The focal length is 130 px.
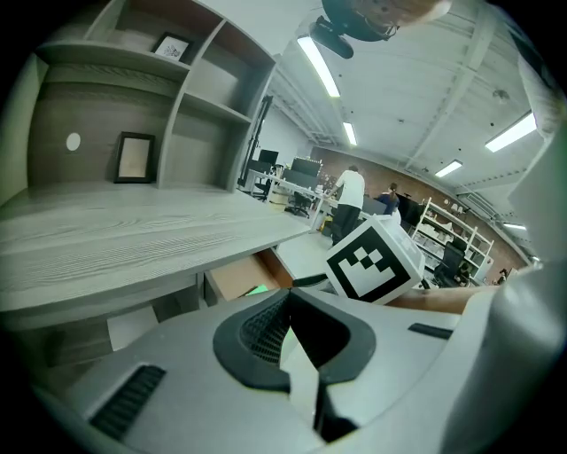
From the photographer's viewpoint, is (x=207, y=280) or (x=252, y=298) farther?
(x=207, y=280)

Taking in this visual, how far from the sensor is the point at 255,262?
0.36m

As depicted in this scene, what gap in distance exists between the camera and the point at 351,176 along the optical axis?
180.0 centimetres

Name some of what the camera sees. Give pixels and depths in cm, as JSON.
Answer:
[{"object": "drawer", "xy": [239, 277], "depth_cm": 29.5}]

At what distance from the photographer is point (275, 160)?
278.6 centimetres

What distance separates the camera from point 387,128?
2216 millimetres

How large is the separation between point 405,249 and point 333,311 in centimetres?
7.6

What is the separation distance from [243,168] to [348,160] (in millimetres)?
3526

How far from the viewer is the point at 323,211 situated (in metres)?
2.85

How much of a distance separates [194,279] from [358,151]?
5250 millimetres

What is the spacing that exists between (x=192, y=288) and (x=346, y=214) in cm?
189.8

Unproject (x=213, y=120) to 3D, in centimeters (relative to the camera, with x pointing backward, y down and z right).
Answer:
(-38.4, -38.8, -26.9)

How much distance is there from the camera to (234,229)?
23.0cm

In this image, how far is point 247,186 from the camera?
3.48 m

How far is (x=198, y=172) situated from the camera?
440 mm

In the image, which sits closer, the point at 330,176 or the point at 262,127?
the point at 330,176

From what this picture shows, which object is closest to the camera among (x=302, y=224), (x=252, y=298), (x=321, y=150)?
(x=252, y=298)

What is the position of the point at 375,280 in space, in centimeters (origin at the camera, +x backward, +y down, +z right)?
(-8.7, 4.3, 6.8)
